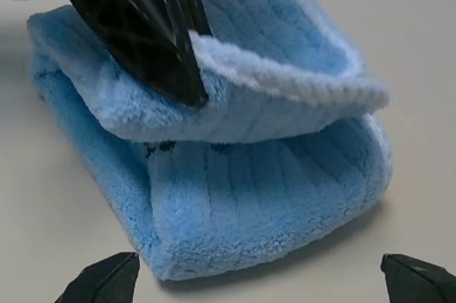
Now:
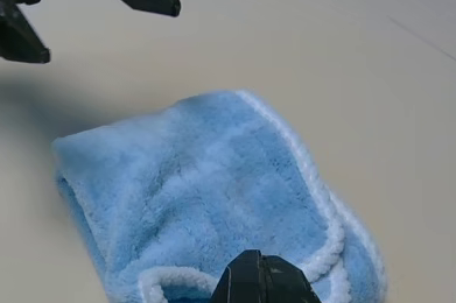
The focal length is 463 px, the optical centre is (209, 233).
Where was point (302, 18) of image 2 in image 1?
out of view
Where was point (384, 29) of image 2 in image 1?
out of view
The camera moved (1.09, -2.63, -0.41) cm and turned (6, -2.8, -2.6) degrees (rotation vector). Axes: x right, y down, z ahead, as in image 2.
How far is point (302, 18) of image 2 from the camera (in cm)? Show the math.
Match in image 1: out of view, so can't triangulate
Estimated depth ≈ 47.8 cm
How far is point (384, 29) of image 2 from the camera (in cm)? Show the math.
Match in image 1: out of view, so can't triangulate
Estimated depth ≈ 48.4 cm
